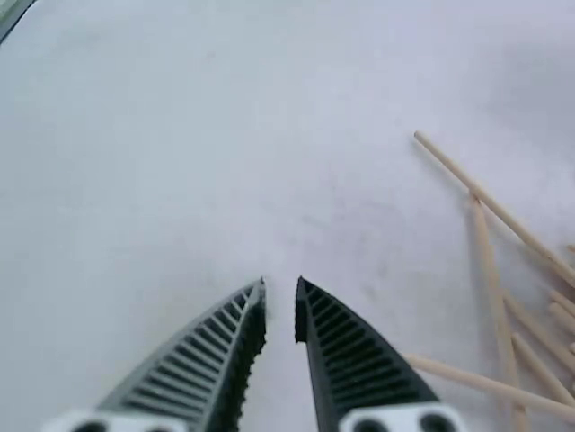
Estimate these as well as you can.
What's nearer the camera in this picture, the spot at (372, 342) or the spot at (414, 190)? the spot at (372, 342)
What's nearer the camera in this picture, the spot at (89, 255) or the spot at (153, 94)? the spot at (89, 255)
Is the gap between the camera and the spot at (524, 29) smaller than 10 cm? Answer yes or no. no
